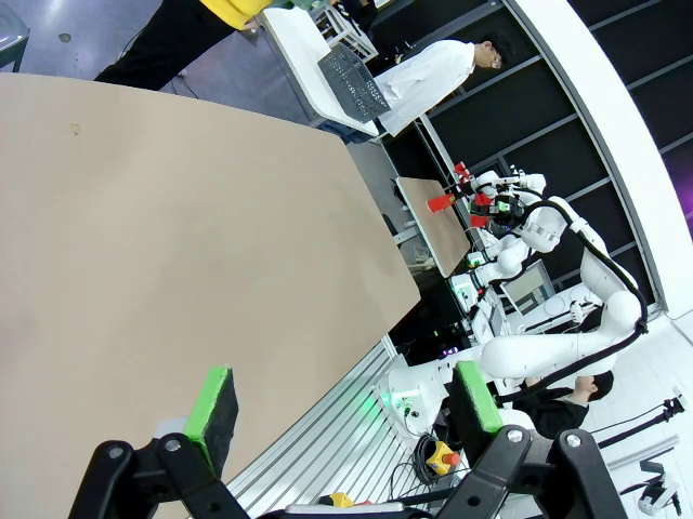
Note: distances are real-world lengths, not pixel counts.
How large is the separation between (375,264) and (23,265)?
0.834 m

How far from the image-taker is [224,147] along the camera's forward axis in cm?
69.0

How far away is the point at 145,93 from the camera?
559mm

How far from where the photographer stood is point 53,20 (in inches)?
47.81

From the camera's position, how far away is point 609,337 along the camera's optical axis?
2.282 feet

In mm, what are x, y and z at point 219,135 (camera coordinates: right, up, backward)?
(-238, 248, -693)

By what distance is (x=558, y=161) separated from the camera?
10.713 feet

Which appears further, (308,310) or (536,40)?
(536,40)

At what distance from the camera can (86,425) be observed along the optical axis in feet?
0.985

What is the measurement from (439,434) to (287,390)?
0.812 m

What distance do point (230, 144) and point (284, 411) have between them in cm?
49.2

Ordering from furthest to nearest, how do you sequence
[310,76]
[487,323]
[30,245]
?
[487,323] > [310,76] > [30,245]

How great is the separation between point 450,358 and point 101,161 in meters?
0.940

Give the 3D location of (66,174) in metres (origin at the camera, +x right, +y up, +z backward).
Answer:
(-0.339, 0.112, -0.385)

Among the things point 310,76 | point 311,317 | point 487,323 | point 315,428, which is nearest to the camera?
point 311,317

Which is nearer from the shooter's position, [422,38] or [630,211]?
[630,211]

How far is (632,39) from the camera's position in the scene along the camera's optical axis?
252.7 cm

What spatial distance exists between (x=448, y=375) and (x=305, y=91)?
38.02 inches

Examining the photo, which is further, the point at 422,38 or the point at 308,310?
the point at 422,38

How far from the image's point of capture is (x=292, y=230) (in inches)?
30.24

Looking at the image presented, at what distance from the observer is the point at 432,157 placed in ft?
12.169

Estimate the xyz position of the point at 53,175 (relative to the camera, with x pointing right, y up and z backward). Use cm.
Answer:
(-34.6, 10.8, -36.8)

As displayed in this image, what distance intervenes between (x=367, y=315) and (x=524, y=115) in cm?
329.5
